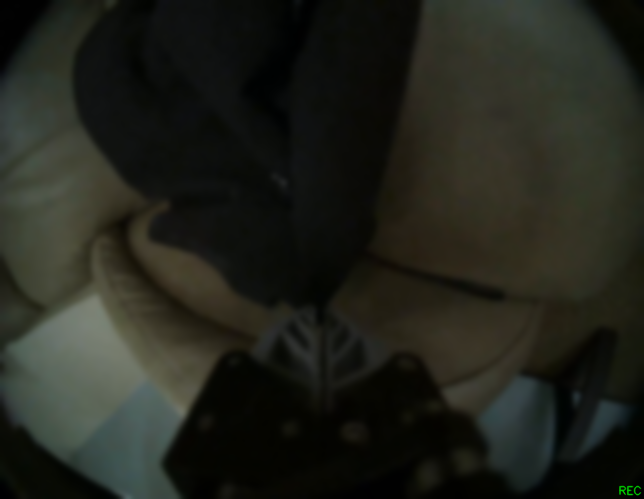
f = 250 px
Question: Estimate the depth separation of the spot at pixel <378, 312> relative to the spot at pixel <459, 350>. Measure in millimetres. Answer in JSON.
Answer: {"result_mm": 23}

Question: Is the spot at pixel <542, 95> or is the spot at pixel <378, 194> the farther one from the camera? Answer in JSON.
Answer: {"result": "spot at pixel <378, 194>"}

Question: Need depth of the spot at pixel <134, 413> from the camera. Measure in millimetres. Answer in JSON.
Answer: {"result_mm": 922}

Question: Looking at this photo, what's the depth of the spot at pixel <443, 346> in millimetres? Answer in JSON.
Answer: {"result_mm": 127}

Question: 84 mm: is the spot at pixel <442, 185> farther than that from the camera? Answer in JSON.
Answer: {"result": true}

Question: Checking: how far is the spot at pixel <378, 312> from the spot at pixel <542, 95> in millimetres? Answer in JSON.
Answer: {"result_mm": 130}

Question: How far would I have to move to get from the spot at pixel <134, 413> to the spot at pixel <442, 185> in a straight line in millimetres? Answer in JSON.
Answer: {"result_mm": 1464}

